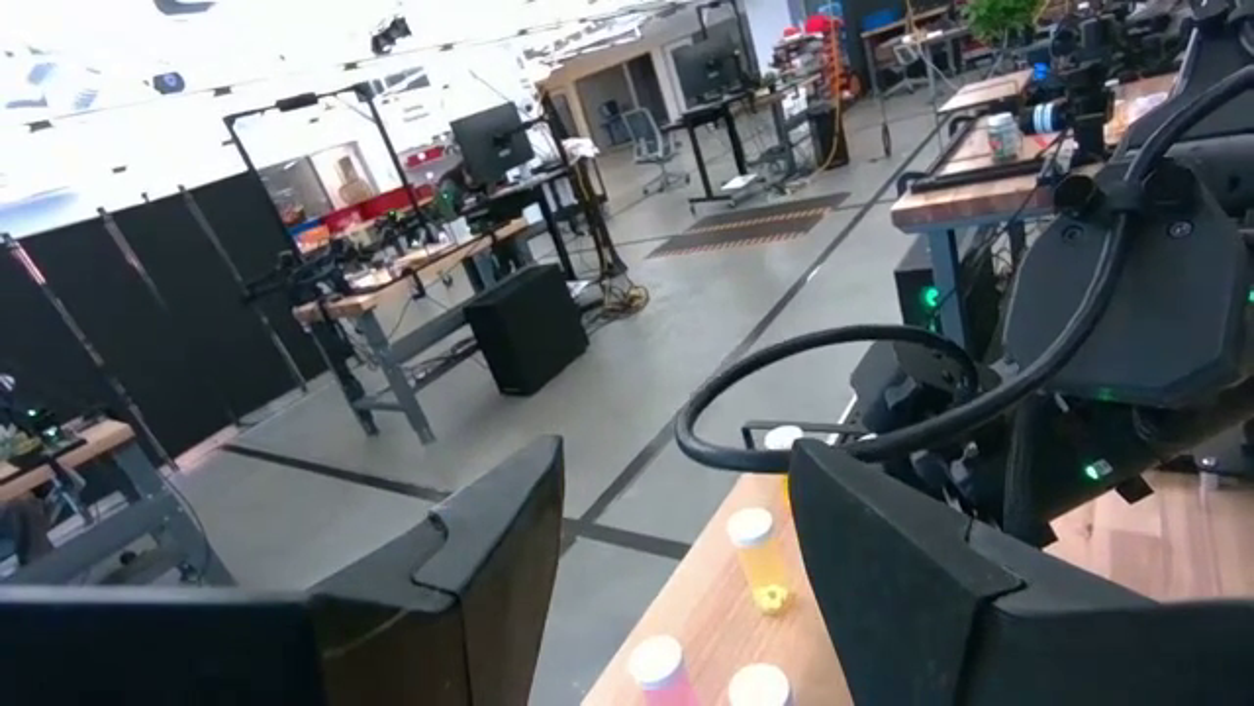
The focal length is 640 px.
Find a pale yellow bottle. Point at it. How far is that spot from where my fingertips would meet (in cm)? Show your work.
Where the fingertips would meet: at (689, 469), depth ≈ 11.0 cm
Pale yellow bottle: at (751, 526), depth ≈ 37.3 cm
Ahead = object depth - fingertip depth = 37.3 - 11.0 = 26.3 cm
Right of the fingertips ≈ 6.1 cm
Down from the fingertips ≈ 8.0 cm
Distance = √(ahead² + right² + down²) = √(26.3² + 6.1² + 8.0²) = 28.2 cm
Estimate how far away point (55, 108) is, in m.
4.121
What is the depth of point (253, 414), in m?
4.420
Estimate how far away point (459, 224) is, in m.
3.767
